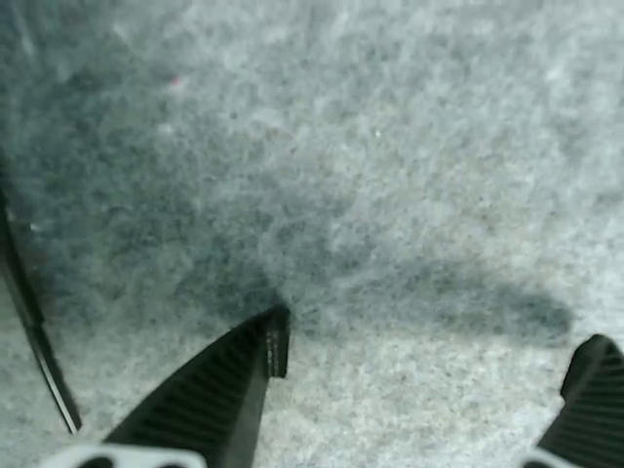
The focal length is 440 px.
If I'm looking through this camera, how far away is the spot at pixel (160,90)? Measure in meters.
~0.098 meters

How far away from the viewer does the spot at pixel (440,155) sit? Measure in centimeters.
~10.2 centimeters

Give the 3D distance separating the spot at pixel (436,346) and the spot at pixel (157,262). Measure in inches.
~3.0 inches

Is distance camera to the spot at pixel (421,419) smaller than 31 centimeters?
Yes

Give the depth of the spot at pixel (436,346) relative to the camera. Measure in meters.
~0.117 meters

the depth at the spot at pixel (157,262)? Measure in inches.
~4.3 inches

